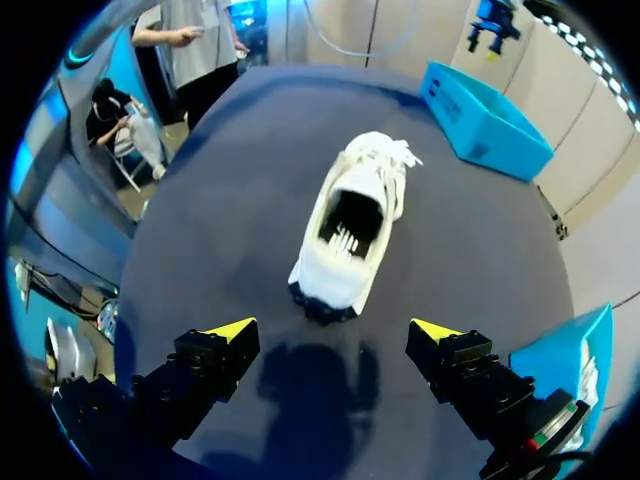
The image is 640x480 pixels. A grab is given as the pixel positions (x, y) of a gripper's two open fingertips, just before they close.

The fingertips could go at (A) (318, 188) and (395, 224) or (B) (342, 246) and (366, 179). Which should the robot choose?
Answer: A

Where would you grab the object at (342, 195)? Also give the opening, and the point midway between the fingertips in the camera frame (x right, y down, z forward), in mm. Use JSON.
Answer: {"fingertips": [[318, 188], [395, 223]], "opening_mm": 90, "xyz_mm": [23, -42, 214]}

